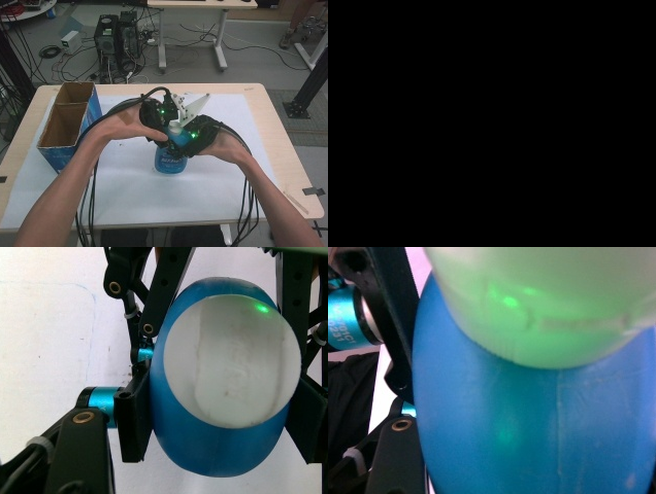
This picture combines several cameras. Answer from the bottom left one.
Find the depth of the cap near (230, 365).

6.7cm from the camera.

how wide would u say the cap near (230, 365) is

Roughly 5.2cm.

How much does the cap near (230, 365) measure along its longest side?

Around 8.0cm long.

